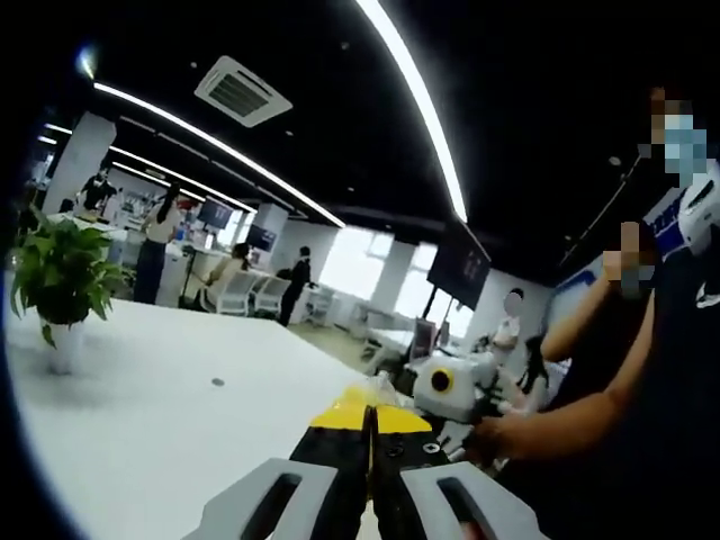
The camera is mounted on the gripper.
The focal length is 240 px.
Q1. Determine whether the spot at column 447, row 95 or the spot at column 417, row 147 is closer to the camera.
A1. the spot at column 447, row 95

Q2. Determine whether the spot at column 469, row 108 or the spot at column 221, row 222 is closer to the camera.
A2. the spot at column 469, row 108

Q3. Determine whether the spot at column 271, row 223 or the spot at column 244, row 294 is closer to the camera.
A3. the spot at column 244, row 294

